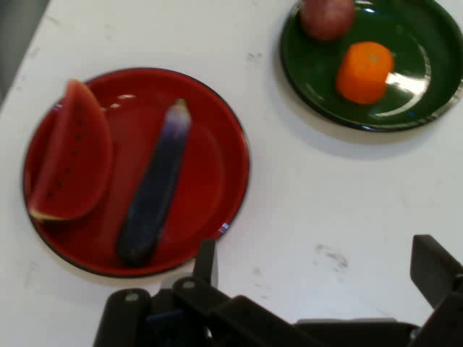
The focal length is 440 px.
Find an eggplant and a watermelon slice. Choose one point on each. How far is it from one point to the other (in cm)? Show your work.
Eggplant: pixel (153, 191), depth ≈ 44.9 cm
Watermelon slice: pixel (68, 156), depth ≈ 43.5 cm
Gap in the image plane ≈ 8.9 cm
Depth gap = 44.9 − 43.5 = 1.4 cm
Straight-line distance = √(gap in the image plane² + depth gap²) = √(8.9² + 1.4²) = 9.0 cm
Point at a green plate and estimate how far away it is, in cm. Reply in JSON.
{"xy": [426, 108], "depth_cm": 50.5}
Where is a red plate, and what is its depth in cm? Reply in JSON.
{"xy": [216, 137], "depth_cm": 50.5}
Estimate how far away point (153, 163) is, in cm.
46.2
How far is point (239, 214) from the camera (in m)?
0.478
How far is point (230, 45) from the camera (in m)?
0.567
